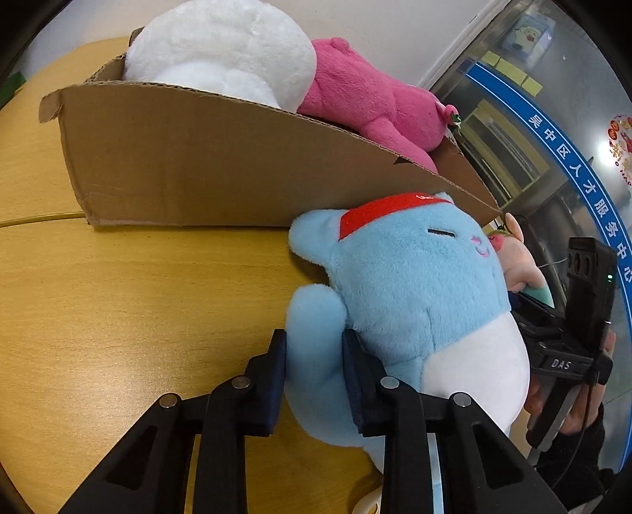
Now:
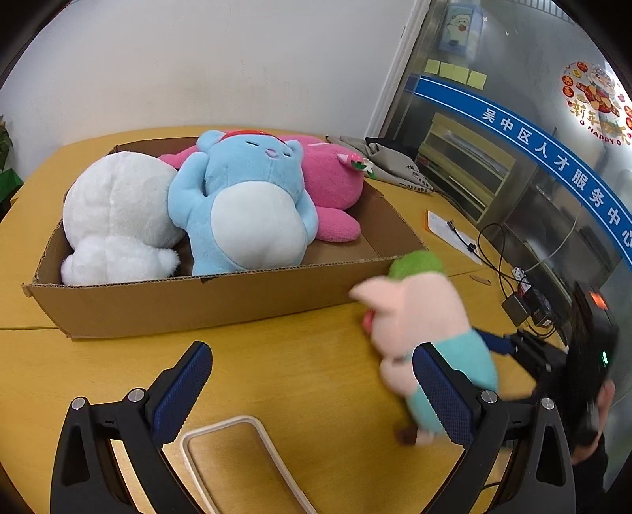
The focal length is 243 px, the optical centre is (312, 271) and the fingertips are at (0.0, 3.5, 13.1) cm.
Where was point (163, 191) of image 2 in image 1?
[313, 55]
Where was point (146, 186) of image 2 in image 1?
[300, 39]
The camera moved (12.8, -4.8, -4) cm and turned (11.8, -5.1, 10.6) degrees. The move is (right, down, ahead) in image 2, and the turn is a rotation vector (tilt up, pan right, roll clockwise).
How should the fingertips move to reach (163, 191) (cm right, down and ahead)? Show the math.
Same point in image 1: (313, 55)
Lens distortion: too large to triangulate
Depth by eye ≈ 19.0 cm
Right of the camera ≈ -14.1 cm
Down from the camera ≈ -7.6 cm
Offset = (right, down, depth) - fingertips = (-14.1, -7.6, 19.0) - (0.0, 3.5, 13.1) = (-14.1, -11.1, 5.9) cm
Between the fingers? no
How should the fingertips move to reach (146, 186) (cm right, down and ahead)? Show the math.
Same point in image 1: (300, 39)
Lens distortion: too large to triangulate
Depth by eye ≈ 17.5 cm
Right of the camera ≈ -15.2 cm
Down from the camera ≈ -7.8 cm
Offset = (right, down, depth) - fingertips = (-15.2, -7.8, 17.5) - (0.0, 3.5, 13.1) = (-15.2, -11.3, 4.4) cm
Between the fingers? no
